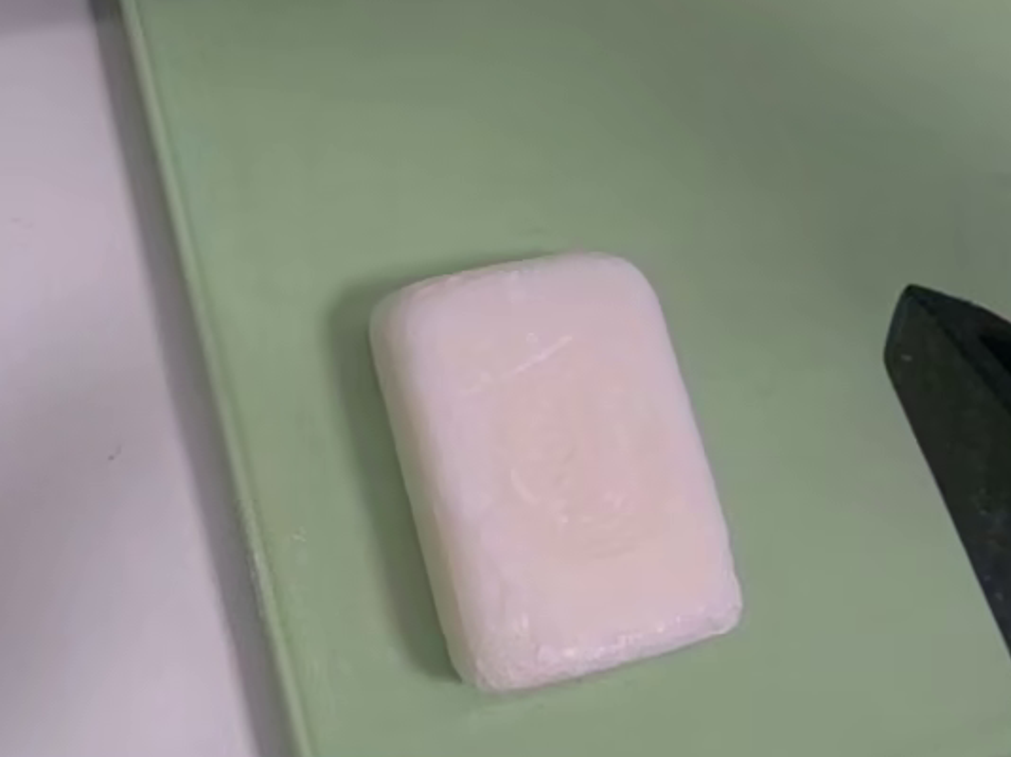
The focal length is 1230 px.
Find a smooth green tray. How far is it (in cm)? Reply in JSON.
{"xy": [816, 27], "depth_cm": 31.9}
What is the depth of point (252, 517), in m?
0.259
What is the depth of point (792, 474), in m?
0.284
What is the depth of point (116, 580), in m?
0.259
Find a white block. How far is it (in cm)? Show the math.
Position in the image: (572, 528)
Endpoints: (506, 265), (606, 667)
Size in the image = sqrt((606 - 506)^2 + (667 - 265)^2) = 414 px
Actual size: about 8.4 cm
Distance from the camera = focal length * actual size / size in the image = 1230 * 8.4 / 414 = 25.0 cm
